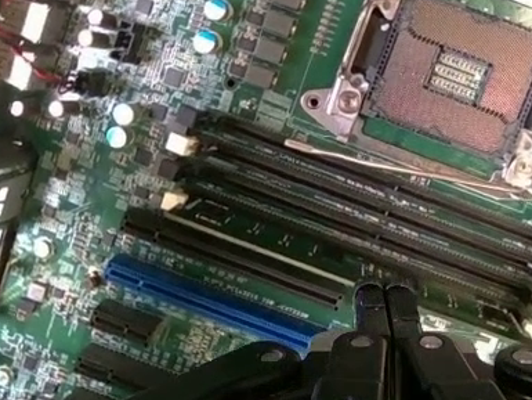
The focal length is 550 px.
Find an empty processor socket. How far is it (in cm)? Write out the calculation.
Pixel: (455, 74)
Edge pixels: (385, 48), (531, 101)
Apparent size = sqrt((531 - 385)**2 + (101 - 48)**2) = 155 px
Physical size ~ 5.7 cm
Depth = focal length * physical size / apparent size = 550 * 5.7 / 155 = 20.2 cm
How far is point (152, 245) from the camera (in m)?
0.217
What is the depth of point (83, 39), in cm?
19.6
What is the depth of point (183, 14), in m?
0.206
